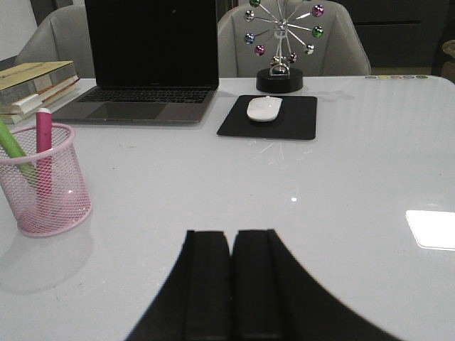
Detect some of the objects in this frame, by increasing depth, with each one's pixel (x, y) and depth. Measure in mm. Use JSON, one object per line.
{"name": "pink mesh pen holder", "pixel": [46, 193], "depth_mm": 366}
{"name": "pink marker", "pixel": [44, 115], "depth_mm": 392}
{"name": "white computer mouse", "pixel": [265, 108], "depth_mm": 626}
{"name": "black mouse pad", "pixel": [296, 119], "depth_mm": 630}
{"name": "book", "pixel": [18, 82], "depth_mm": 688}
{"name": "book", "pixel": [28, 103], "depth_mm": 704}
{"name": "colorful ball desk ornament", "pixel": [280, 77], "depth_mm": 766}
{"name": "laptop", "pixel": [155, 62], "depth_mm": 809}
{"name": "book", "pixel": [65, 91], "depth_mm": 823}
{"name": "gray chair", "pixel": [339, 51], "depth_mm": 930}
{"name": "gray chair", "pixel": [63, 35], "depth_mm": 1182}

